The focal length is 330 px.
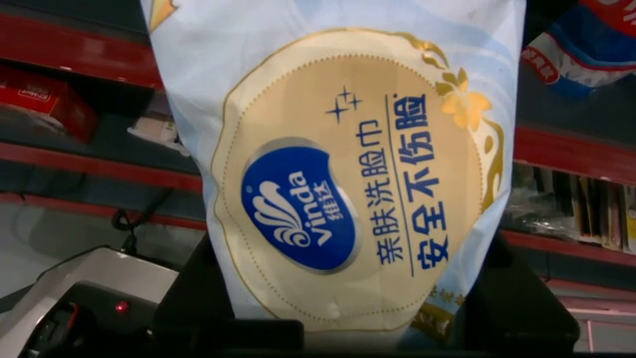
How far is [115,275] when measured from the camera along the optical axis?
0.84 meters

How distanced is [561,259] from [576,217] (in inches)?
21.25

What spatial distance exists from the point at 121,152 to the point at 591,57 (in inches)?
29.52

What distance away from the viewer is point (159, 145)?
2.236 feet

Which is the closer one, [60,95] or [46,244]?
[60,95]

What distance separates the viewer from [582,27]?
28.6 cm

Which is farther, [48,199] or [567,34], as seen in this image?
[48,199]

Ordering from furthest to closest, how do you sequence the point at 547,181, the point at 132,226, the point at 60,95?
the point at 132,226
the point at 547,181
the point at 60,95

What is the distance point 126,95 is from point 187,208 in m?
0.46

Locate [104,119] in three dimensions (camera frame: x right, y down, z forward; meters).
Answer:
(-0.439, -0.122, 0.676)

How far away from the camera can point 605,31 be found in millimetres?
277

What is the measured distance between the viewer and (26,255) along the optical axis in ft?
3.34

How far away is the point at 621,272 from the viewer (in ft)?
3.93

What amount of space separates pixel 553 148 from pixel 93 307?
102.4 centimetres

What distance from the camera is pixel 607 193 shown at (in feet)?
2.63

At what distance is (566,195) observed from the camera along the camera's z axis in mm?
765

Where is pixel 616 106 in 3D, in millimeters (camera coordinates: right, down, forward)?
(312, -76, 344)

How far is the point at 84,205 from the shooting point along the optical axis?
0.99 meters

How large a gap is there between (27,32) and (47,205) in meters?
0.95

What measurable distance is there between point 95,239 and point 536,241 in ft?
4.11

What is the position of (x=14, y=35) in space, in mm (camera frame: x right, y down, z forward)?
(-249, -118, 271)

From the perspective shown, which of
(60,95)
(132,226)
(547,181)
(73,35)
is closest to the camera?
(73,35)
